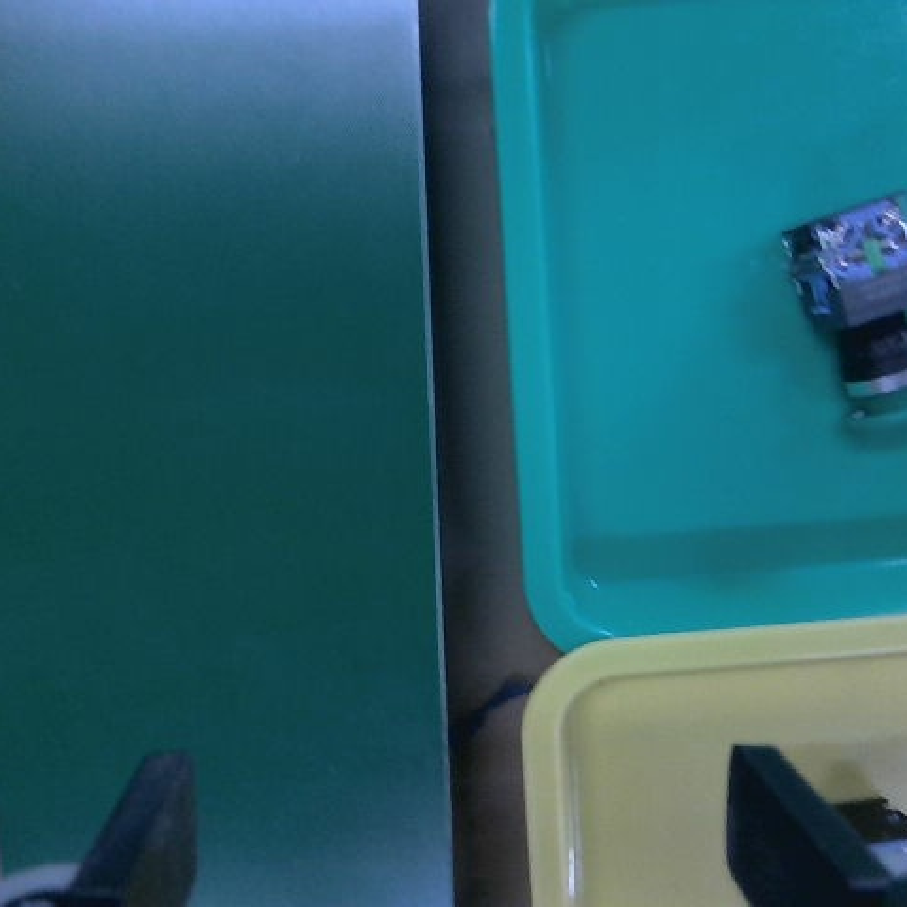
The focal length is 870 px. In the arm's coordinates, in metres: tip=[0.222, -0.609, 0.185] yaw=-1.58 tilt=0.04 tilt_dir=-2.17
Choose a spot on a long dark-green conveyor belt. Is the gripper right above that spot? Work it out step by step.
Long dark-green conveyor belt: at (171, 189)
Spot straight below the gripper: (418, 599)
Gap right in the image ≈ -0.070 m
Gap up in the image ≈ 0.124 m
Image right, in the arm's axes = (cos(yaw), sin(yaw)) = (cos(-1.58), sin(-1.58)) = (-0.009, -1.000)
Image up, in the arm's axes = (-sin(yaw), cos(yaw)) = (1.000, -0.009)
Move = gap right × image right + gap up × image up = -0.070 × (-0.009, -1.000) + 0.124 × (1.000, -0.009) = (0.125, 0.069) m
New position = tip + move = (0.222, -0.609) + (0.125, 0.069) = (0.347, -0.540) m
Distance to move = √(0.125² + 0.069²) = 0.143 m
Lined up (within 0.02 m)? 0.143 ≥ 0.02, so no
